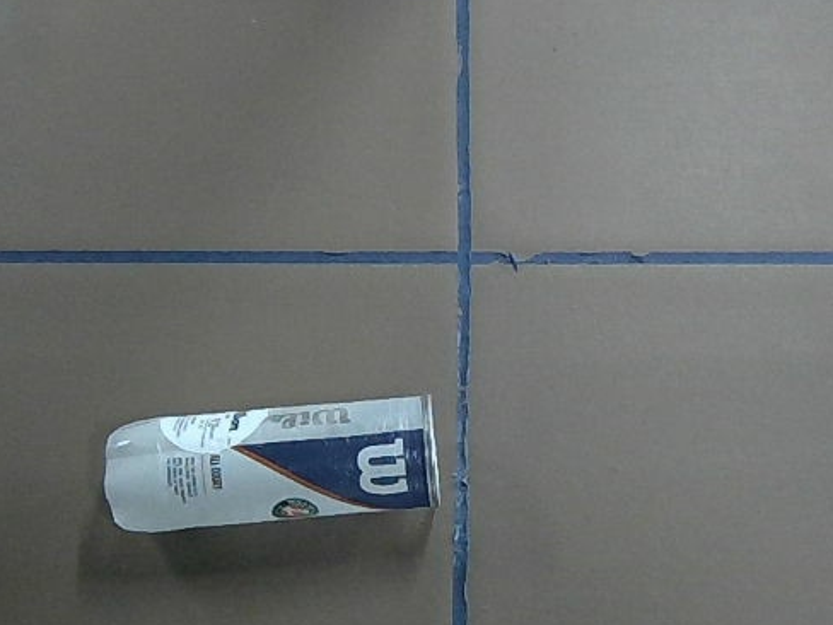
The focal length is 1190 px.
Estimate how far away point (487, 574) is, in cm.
81.5
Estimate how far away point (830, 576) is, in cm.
81.8
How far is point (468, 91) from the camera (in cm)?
94.6
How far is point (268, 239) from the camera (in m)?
0.899
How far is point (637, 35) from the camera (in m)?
0.973
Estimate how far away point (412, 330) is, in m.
0.878
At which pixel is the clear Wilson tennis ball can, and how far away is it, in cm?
(267, 461), 76.2 cm
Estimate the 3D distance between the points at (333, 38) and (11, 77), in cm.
25.6
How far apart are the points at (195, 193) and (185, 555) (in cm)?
28.3
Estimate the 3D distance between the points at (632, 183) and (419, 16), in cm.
22.8
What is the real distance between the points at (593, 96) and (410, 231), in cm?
18.7
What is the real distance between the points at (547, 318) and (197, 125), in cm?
31.6
